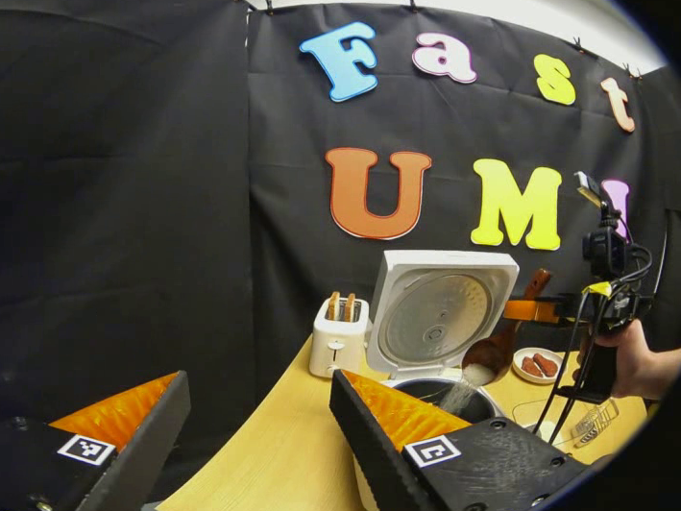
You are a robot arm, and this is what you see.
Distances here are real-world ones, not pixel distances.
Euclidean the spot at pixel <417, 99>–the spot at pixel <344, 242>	0.559 m
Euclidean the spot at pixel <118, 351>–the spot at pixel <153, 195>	0.419 m
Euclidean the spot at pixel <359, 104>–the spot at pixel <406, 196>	0.349 m
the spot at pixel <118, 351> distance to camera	0.527 m
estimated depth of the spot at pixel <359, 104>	0.836 m
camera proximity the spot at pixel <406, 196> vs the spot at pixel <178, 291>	The spot at pixel <178, 291>
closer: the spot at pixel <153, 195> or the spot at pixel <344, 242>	The spot at pixel <153, 195>
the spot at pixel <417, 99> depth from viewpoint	0.819 m
